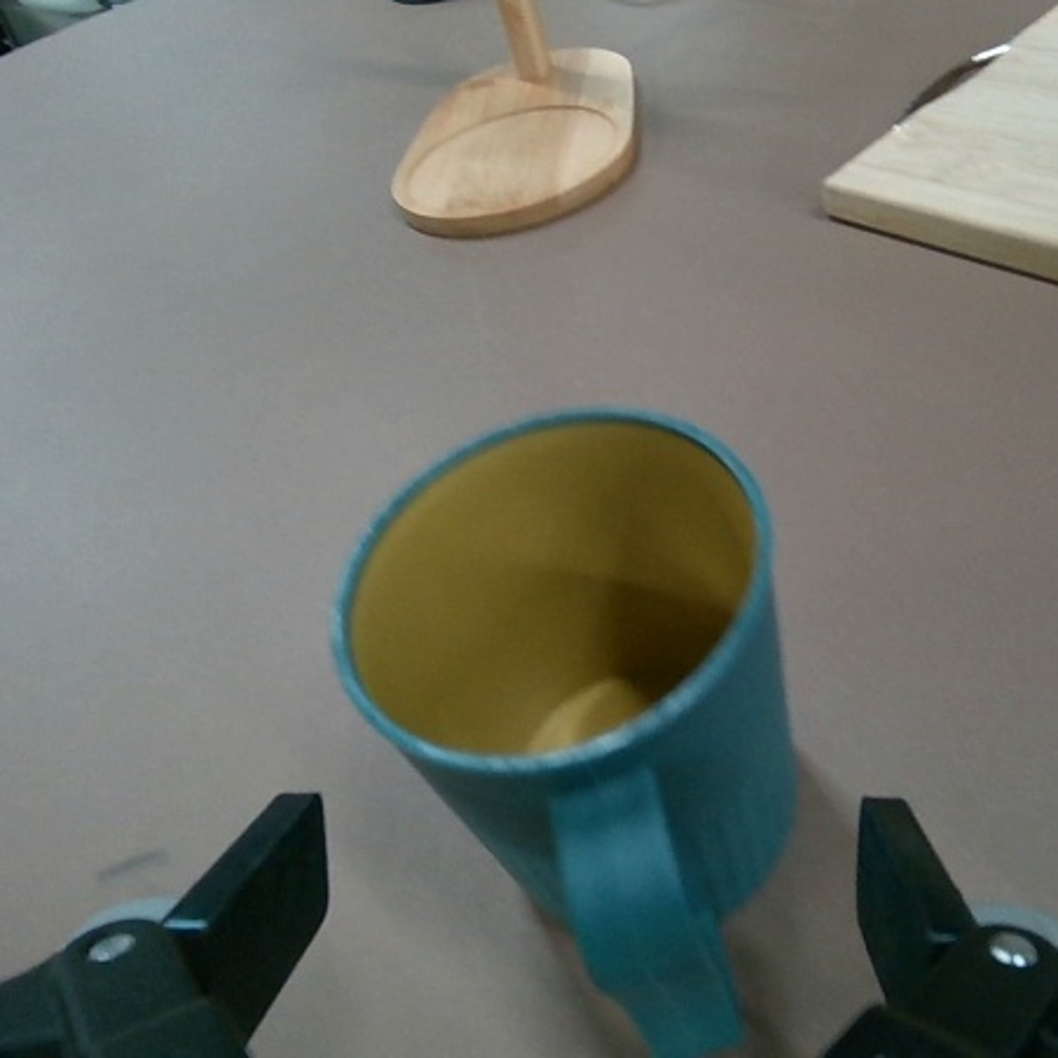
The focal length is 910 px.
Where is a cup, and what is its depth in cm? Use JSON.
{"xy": [555, 614], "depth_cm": 22.3}
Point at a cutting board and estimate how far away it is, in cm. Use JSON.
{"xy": [1024, 174], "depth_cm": 37.3}
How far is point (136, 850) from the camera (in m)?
0.253
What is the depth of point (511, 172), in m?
0.488
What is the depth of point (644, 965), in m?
0.136
